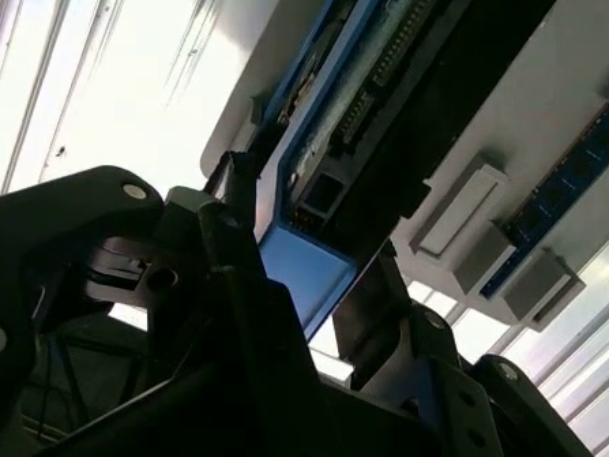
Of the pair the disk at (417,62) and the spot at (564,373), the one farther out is the spot at (564,373).
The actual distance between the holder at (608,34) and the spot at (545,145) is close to 5.2 cm.
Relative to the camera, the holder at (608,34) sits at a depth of 24.6 cm.
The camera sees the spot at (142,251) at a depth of 10.1 cm.
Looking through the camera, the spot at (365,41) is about 11.7 cm away.
